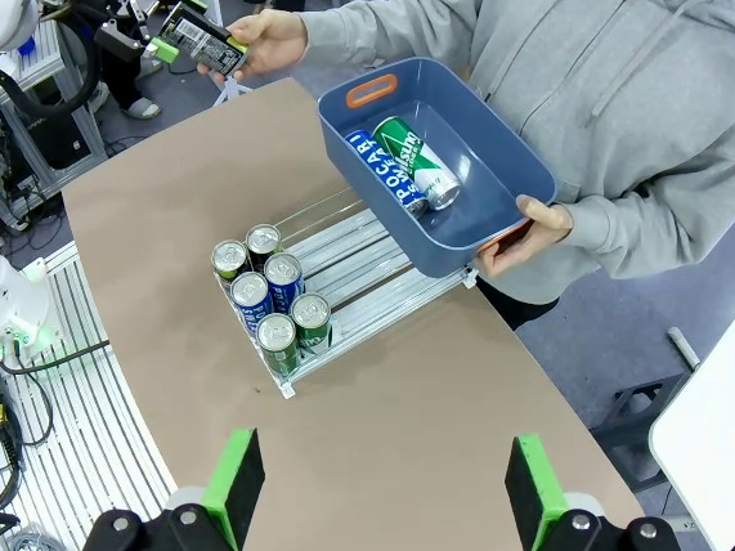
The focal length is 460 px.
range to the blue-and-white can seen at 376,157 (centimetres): 55.7
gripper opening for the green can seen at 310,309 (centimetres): 4.4
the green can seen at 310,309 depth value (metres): 0.607
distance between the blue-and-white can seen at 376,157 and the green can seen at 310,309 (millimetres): 214
